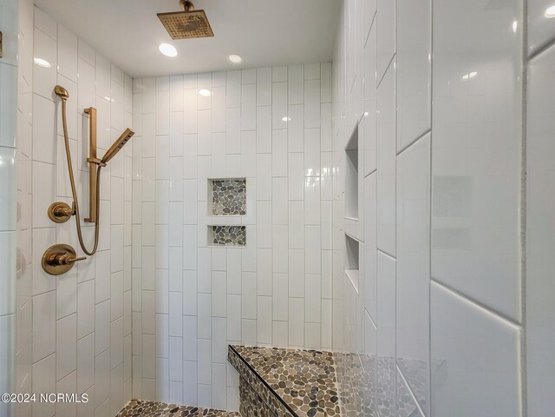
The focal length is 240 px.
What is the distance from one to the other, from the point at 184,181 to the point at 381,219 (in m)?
1.67

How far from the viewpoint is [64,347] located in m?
1.37

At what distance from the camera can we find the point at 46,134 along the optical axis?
1281 millimetres

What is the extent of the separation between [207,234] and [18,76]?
1.25 metres

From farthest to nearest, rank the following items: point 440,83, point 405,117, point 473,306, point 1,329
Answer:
point 1,329
point 405,117
point 440,83
point 473,306

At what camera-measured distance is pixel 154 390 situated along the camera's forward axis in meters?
1.85

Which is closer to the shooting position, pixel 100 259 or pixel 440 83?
pixel 440 83

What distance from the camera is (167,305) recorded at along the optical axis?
6.08ft

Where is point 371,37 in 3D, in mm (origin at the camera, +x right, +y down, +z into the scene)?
(227, -411, 582)

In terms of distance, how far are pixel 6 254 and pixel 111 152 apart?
33.7 inches

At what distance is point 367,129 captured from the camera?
2.03ft

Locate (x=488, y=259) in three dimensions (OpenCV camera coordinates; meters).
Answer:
(0.18, 0.04, 0.21)

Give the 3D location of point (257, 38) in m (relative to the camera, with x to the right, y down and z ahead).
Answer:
(-0.12, -1.04, 1.48)

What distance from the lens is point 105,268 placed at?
1673mm

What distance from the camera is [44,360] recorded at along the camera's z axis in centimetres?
125

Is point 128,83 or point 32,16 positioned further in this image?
point 128,83

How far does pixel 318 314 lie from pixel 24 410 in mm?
1551

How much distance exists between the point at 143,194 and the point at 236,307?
1140mm

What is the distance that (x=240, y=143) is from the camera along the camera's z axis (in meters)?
1.80

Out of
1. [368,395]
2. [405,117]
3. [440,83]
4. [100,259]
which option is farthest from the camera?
[100,259]

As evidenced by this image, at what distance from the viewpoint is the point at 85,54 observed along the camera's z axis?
60.4 inches

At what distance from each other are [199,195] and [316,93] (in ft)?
3.73

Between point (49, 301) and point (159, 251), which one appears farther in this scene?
point (159, 251)
